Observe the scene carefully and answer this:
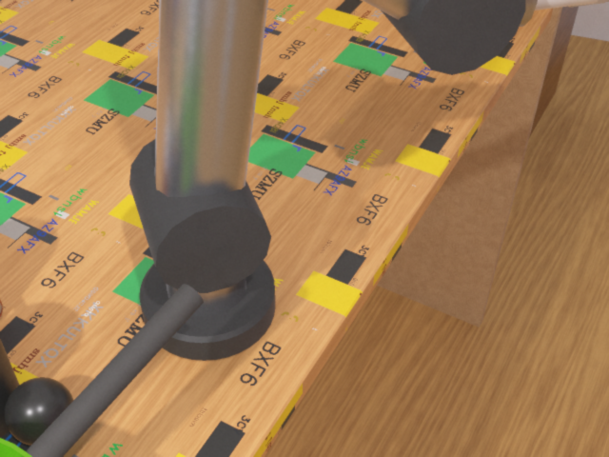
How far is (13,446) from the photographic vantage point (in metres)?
0.56

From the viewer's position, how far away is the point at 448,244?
1663 millimetres

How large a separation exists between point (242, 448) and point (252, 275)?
171 mm

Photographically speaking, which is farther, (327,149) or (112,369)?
(327,149)

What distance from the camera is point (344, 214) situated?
2.942ft

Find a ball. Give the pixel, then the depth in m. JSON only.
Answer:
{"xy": [35, 407], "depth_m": 0.656}

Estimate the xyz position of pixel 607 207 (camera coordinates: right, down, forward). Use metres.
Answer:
(0.772, -0.055, 2.054)

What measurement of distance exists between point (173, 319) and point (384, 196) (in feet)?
1.23

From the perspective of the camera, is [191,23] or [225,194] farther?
[225,194]

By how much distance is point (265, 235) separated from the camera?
0.68 metres

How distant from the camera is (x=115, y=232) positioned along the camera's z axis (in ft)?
2.87

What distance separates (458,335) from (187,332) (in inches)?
44.29

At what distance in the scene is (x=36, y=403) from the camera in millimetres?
658

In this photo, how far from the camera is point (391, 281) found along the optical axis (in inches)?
71.92

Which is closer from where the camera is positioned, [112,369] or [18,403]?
[112,369]

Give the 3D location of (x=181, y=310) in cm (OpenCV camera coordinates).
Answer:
(-9.5, 6.3, 61.9)

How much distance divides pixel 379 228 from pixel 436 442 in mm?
827

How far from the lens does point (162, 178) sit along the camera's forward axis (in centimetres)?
65.2
